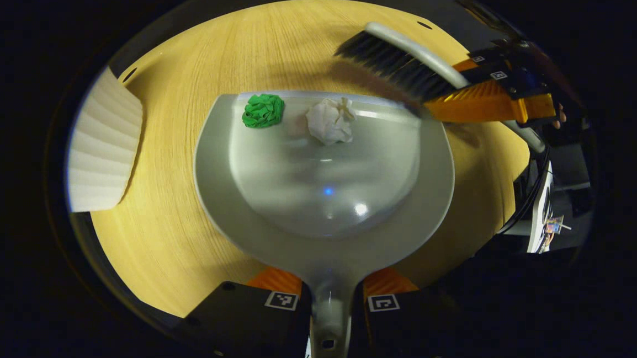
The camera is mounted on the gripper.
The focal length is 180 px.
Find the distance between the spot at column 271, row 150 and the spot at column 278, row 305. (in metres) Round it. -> The distance is about 0.14 metres.
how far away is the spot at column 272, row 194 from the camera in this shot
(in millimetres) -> The depth is 157 millimetres.
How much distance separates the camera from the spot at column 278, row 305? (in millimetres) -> That's 60 millimetres.
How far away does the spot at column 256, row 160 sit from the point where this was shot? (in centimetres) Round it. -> Depth: 16 centimetres.
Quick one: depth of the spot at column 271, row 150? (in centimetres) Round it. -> Roughly 16 centimetres from the viewpoint.
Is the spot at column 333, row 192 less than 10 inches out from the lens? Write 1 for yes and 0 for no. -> 1
